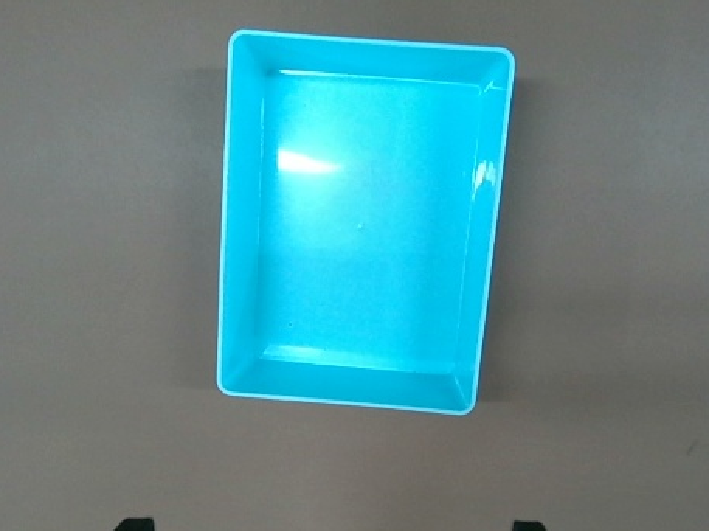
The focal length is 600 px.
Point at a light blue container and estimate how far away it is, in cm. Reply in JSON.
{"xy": [363, 143], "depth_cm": 61.3}
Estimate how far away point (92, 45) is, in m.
0.603
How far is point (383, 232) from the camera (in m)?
0.630
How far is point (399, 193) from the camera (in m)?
0.622
